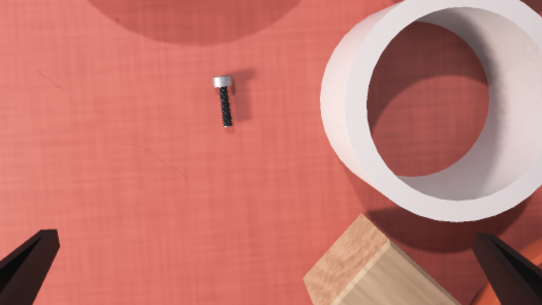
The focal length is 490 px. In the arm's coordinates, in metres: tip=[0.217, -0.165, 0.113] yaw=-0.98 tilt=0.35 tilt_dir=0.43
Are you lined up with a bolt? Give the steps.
Bolt: pixel (224, 94)
Spot straight below the gripper: (243, 154)
Offset right in the picture ≈ -0.009 m
Offset up in the picture ≈ 0.029 m
Picture right, in the arm's axes = (cos(yaw), sin(yaw)) = (cos(-0.98), sin(-0.98)) = (0.557, -0.830)
Picture up, in the arm's axes = (-sin(yaw), cos(yaw)) = (0.830, 0.557)
Move = offset right × picture right + offset up × picture up = -0.009 × (0.557, -0.830) + 0.029 × (0.830, 0.557) = (0.019, 0.024) m
Target = tip + move = (0.217, -0.165) + (0.019, 0.024) = (0.236, -0.141) m
Distance to move = √(0.019² + 0.024²) = 0.031 m
Lined up (within 0.02 m)? 0.031 ≥ 0.02, so no
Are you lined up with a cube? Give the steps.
Cube: pixel (378, 294)
Spot straight below the gripper: (243, 154)
Offset right in the picture ≈ 0.054 m
Offset up in the picture ≈ -0.051 m
Picture right, in the arm's axes = (cos(yaw), sin(yaw)) = (cos(-0.98), sin(-0.98)) = (0.557, -0.830)
Picture up, in the arm's axes = (-sin(yaw), cos(yaw)) = (0.830, 0.557)
Move = offset right × picture right + offset up × picture up = 0.054 × (0.557, -0.830) + (-0.051) × (0.830, 0.557) = (-0.012, -0.073) m
Target = tip + move = (0.217, -0.165) + (-0.012, -0.073) = (0.205, -0.238) m
Distance to move = √((-0.012)² + (-0.073)²) = 0.074 m
Lined up (within 0.02 m)? 0.074 ≥ 0.02, so no
